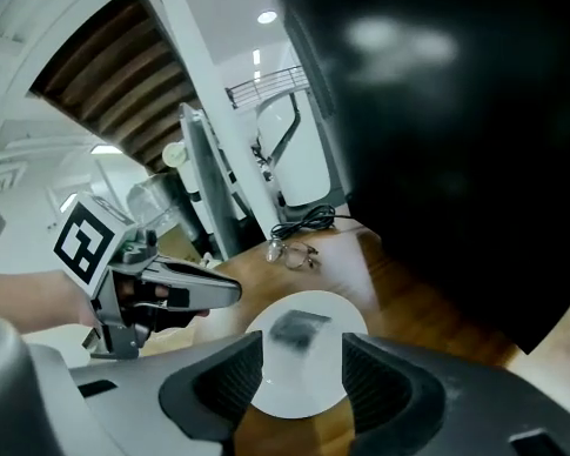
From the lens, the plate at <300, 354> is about 21 cm away.
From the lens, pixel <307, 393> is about 16 cm away.
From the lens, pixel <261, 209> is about 126 cm away.
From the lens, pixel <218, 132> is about 103 cm away.
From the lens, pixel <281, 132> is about 129 cm away.
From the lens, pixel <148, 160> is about 251 cm away.
